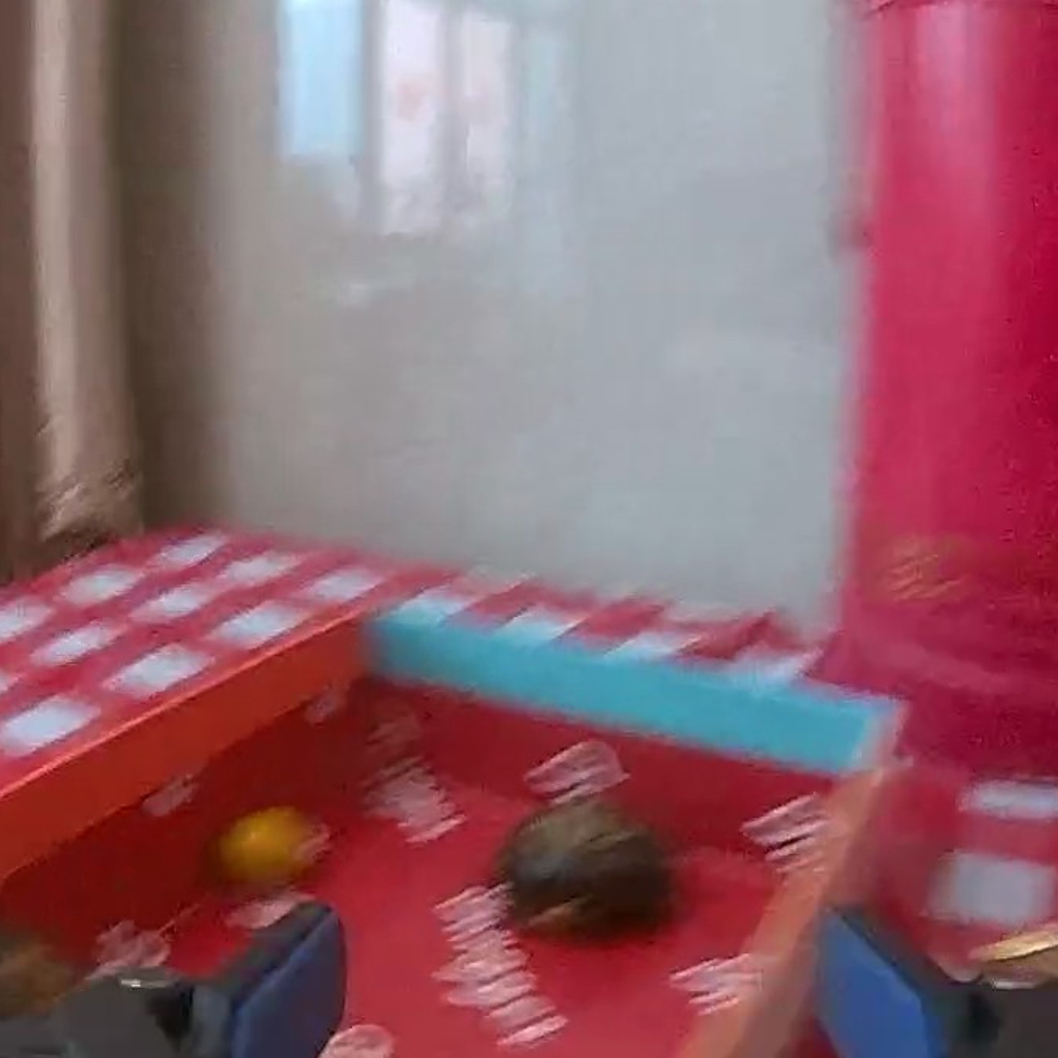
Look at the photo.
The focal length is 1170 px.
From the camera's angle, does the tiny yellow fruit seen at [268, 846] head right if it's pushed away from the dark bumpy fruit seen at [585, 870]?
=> no
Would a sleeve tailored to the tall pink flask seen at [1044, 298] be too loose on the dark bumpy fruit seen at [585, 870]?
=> yes
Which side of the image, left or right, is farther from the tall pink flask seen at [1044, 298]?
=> left
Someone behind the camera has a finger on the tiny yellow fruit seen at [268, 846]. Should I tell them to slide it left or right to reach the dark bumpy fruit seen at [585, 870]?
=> right
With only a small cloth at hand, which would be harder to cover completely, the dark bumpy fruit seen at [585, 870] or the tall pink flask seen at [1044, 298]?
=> the tall pink flask
